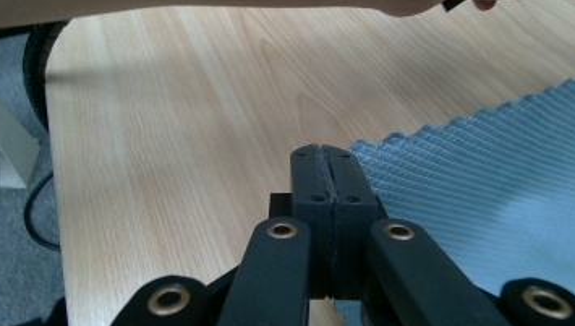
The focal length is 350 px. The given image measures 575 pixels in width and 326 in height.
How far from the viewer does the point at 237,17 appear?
262 mm

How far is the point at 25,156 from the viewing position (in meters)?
0.846

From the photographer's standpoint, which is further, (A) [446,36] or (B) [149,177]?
(A) [446,36]

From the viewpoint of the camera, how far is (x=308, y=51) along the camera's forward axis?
242 millimetres

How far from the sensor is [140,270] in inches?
5.90

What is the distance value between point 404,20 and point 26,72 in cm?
26.5

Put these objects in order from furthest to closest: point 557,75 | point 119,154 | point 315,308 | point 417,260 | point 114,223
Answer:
point 557,75 > point 119,154 > point 114,223 > point 315,308 > point 417,260

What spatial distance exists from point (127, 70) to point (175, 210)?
0.356ft

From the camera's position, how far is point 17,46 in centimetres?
114.0

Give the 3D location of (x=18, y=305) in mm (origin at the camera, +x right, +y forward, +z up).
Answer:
(-548, 718, -291)

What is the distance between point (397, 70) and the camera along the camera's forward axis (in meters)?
0.235

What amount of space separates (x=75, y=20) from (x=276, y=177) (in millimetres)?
195

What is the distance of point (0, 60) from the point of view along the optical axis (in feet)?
3.588

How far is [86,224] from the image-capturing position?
6.34 inches

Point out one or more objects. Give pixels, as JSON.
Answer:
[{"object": "cloth", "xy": [515, 171]}]

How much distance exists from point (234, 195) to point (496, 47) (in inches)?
8.71

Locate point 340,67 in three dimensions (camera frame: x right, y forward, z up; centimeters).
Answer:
(3.6, 23.4, 6.4)

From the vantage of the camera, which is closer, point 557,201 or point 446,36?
point 557,201
